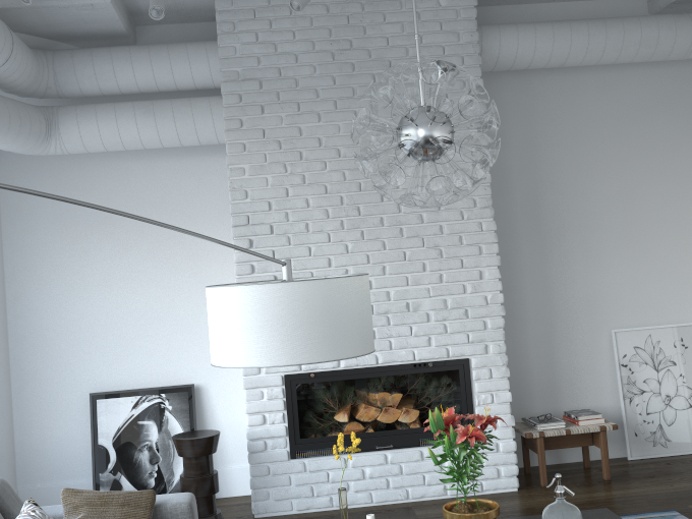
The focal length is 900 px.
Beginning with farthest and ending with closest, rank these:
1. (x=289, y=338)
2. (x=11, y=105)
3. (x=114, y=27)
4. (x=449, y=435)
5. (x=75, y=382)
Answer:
(x=75, y=382), (x=114, y=27), (x=11, y=105), (x=449, y=435), (x=289, y=338)

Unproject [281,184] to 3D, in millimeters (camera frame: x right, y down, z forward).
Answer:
(-401, -465, 5579)

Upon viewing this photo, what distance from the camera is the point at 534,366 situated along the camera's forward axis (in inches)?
249

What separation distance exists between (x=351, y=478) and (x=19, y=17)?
3403 millimetres

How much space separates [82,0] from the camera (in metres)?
5.03

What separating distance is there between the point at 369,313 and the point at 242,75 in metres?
3.54

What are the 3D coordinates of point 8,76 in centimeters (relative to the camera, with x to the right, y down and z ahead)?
(-193, -104, 507)

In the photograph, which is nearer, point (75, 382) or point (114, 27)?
point (114, 27)

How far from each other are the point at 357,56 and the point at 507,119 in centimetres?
131

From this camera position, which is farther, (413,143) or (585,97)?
(585,97)

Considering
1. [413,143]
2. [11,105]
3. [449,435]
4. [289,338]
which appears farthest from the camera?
[11,105]

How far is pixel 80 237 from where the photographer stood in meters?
6.03

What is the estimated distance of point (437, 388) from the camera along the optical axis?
567 centimetres

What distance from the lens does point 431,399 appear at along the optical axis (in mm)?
5668

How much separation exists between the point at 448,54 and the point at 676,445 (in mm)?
3105

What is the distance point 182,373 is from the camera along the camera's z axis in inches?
240

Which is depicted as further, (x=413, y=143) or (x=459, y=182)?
(x=459, y=182)

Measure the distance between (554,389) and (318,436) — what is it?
1.79 metres

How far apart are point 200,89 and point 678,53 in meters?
3.19

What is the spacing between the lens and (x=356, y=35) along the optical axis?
18.5 ft

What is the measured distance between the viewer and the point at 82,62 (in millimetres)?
5569

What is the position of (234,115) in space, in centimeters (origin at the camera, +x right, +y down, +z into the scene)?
(-69, -89, 554)

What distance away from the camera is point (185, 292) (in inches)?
240
